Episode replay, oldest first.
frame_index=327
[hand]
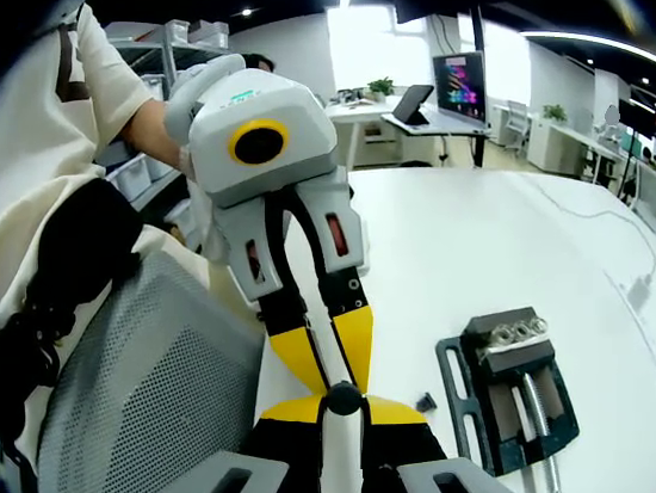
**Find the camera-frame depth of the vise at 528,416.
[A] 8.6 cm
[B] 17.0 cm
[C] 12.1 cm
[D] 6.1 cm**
C

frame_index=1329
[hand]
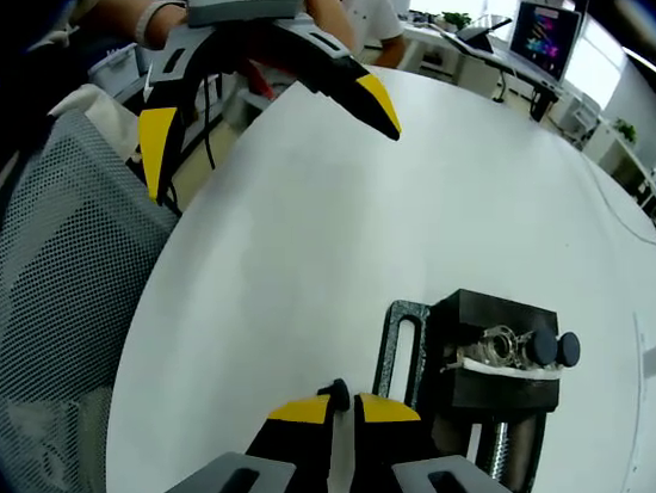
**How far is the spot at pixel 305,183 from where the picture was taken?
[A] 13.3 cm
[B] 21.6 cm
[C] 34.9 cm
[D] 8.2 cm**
B

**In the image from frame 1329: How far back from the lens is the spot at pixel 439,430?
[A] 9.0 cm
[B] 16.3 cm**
A

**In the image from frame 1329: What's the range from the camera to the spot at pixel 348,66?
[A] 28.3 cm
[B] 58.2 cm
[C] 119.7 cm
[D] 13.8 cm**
D

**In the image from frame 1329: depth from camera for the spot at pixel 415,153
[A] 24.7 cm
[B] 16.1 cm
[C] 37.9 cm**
A

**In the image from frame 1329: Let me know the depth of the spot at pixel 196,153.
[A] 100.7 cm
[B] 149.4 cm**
B

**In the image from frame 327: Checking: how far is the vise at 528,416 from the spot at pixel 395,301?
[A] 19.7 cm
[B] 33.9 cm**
A

